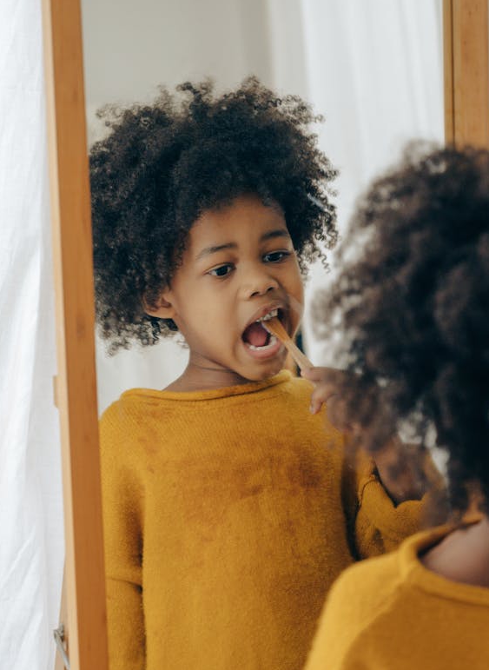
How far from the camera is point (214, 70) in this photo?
106 centimetres

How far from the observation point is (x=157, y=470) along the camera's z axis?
106 centimetres

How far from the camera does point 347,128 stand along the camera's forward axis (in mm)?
1127

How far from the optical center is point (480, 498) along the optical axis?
71 centimetres

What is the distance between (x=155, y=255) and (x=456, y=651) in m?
0.54

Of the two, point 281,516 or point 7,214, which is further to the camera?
point 7,214

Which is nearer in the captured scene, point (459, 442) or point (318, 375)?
point (459, 442)

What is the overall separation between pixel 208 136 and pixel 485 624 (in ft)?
1.95

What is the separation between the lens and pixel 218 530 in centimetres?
105

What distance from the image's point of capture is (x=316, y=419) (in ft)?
3.62

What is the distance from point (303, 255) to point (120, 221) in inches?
8.1

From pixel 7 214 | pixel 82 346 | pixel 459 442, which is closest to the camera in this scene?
pixel 459 442

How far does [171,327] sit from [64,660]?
0.41m

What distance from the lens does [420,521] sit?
106 cm

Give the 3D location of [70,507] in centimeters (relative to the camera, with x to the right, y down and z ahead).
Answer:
(-18, 18, 101)

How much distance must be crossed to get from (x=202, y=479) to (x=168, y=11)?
1.64 feet

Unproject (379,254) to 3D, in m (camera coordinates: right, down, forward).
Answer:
(0.10, -0.06, 0.70)

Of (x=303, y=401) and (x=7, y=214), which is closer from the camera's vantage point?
(x=303, y=401)

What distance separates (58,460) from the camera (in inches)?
54.2

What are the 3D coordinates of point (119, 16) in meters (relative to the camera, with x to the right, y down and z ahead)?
(-0.13, -0.33, 1.03)

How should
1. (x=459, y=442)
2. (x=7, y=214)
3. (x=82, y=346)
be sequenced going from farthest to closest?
(x=7, y=214)
(x=82, y=346)
(x=459, y=442)

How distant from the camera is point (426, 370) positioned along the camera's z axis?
672mm

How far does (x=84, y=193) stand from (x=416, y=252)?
1.44 ft
